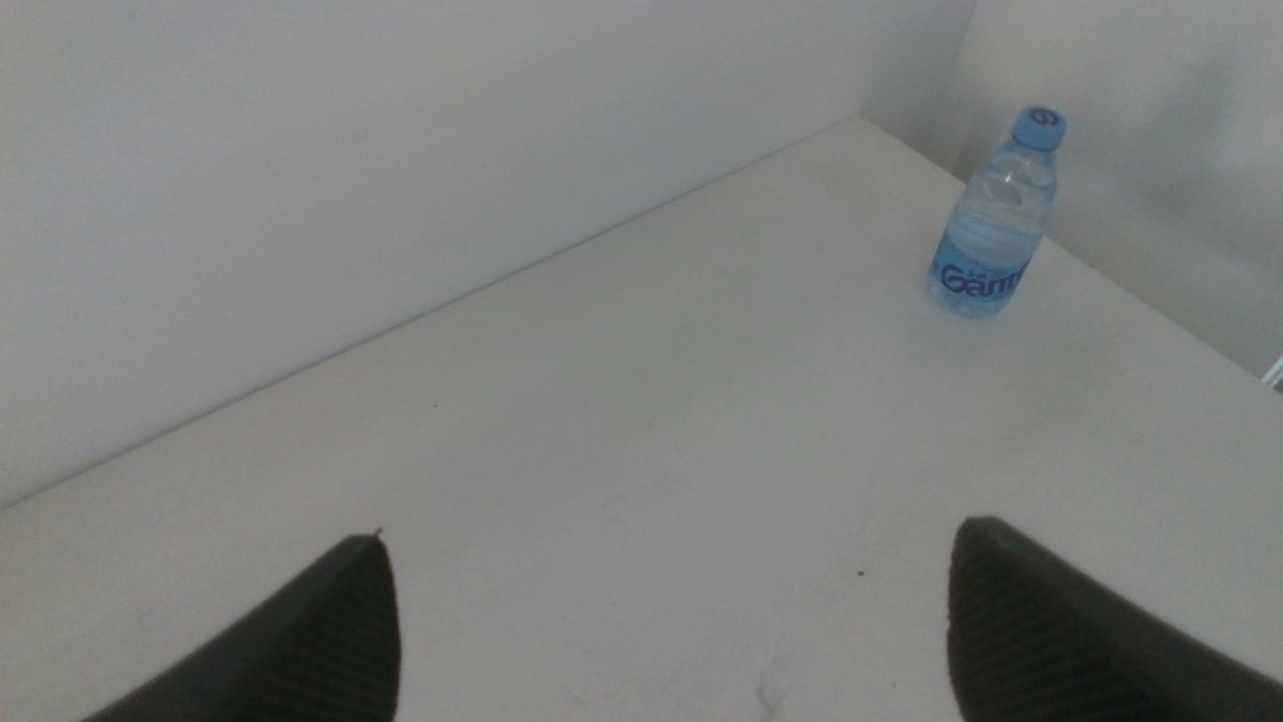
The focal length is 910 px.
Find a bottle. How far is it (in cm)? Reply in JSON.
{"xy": [999, 217], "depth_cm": 61.8}
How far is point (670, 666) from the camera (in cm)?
52.1
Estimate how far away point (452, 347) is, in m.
0.685
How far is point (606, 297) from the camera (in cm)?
73.0
